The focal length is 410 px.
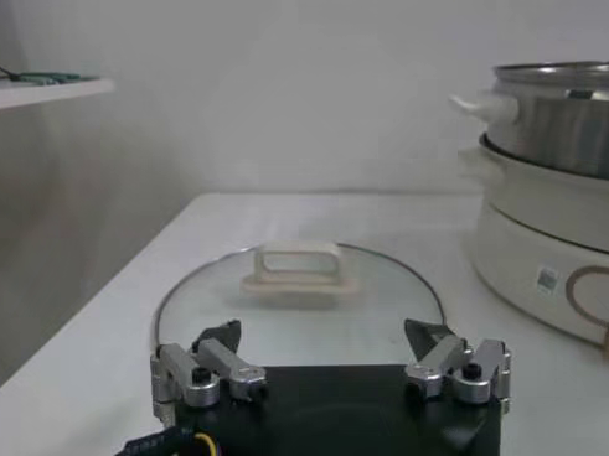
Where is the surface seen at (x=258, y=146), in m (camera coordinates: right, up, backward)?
(-0.083, 0.146, -0.743)

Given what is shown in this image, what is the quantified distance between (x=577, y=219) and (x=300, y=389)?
0.285 meters

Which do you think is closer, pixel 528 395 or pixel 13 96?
pixel 528 395

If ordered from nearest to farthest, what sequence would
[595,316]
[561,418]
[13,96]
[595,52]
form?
1. [561,418]
2. [595,316]
3. [13,96]
4. [595,52]

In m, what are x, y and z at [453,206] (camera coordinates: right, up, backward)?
(0.245, 0.035, -0.678)

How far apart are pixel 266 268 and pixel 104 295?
194 mm

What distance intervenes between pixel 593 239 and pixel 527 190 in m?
0.065

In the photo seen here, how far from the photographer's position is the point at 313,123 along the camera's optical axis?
0.717 meters

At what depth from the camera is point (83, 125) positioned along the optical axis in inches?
29.75

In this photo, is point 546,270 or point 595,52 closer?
point 546,270

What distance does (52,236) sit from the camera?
0.846 m

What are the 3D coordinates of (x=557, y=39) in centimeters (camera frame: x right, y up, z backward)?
(38.5, 28.7, -62.7)

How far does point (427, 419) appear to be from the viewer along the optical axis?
0.467 ft

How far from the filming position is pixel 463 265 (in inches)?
19.37

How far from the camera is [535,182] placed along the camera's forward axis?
0.351 meters

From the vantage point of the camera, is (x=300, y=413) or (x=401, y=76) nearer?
(x=300, y=413)

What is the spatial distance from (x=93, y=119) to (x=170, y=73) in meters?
0.175

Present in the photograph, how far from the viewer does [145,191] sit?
2.604 feet

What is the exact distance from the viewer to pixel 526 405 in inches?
11.62

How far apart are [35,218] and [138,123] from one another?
318mm

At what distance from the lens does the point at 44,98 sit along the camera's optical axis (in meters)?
0.471

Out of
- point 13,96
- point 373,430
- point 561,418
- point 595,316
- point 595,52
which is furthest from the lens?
point 595,52
